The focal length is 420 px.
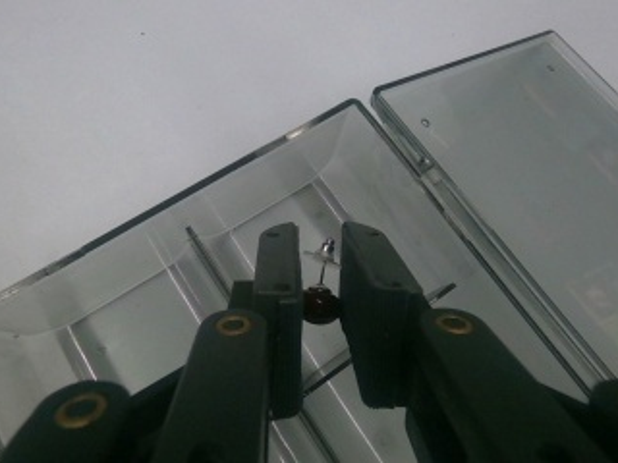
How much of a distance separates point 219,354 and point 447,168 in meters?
0.140

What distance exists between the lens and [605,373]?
0.514 ft

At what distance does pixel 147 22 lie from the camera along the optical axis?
18.0cm

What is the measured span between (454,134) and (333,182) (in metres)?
0.059

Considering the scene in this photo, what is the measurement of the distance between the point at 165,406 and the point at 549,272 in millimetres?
153

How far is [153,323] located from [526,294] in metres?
0.135

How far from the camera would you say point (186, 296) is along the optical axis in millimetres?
144

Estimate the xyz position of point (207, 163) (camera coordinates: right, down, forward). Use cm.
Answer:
(-4.0, -2.7, 16.2)

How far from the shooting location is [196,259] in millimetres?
148

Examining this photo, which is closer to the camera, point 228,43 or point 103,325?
point 103,325

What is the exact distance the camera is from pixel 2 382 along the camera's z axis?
0.099m

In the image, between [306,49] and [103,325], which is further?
[306,49]

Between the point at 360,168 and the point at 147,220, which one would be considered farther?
the point at 360,168

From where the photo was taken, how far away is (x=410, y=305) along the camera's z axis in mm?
75

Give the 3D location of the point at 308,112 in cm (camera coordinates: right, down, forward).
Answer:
(-0.1, -5.0, 17.6)

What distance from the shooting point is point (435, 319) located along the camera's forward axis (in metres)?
0.072

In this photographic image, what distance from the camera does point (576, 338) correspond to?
0.522 ft

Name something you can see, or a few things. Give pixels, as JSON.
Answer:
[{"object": "small dark-beaded earring", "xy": [321, 299]}, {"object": "clear box", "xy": [155, 290]}]
